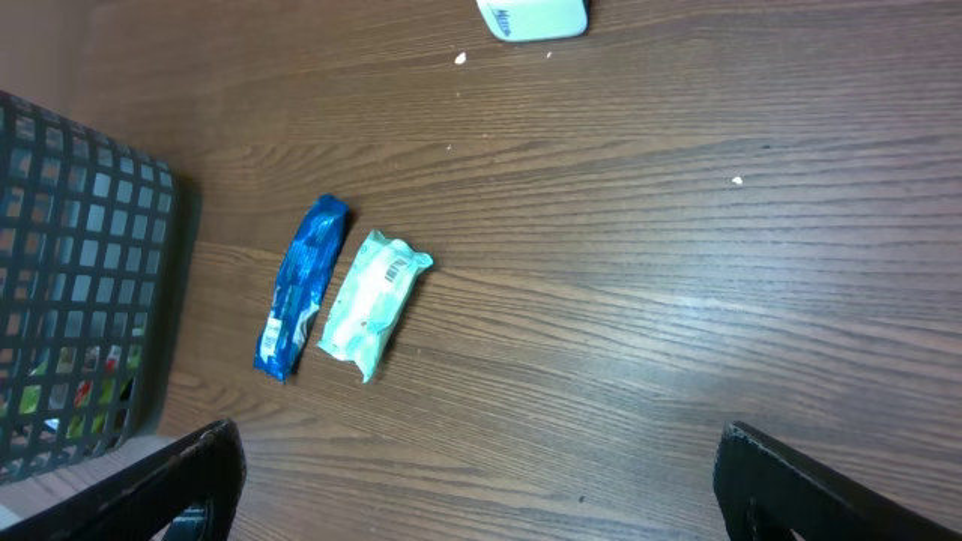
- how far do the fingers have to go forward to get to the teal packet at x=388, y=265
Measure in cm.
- About 32.9 cm, forward only.
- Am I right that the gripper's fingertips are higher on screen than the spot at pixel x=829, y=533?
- Yes.
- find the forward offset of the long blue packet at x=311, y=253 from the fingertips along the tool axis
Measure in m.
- Roughly 0.374 m.
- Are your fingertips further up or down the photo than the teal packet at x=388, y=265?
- In the photo, the fingertips appear further down.
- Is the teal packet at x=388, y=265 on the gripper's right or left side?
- Left!
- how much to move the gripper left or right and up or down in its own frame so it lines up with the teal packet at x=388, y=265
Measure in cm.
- Aligning the claw with the teal packet at x=388, y=265 in the end effector's frame takes 8.1 cm left and 10.9 cm down.
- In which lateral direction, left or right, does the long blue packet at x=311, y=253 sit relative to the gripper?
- Should be left.
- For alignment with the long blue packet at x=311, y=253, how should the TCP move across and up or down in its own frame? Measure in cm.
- It's 16.6 cm left and 11.7 cm down in the gripper's frame.
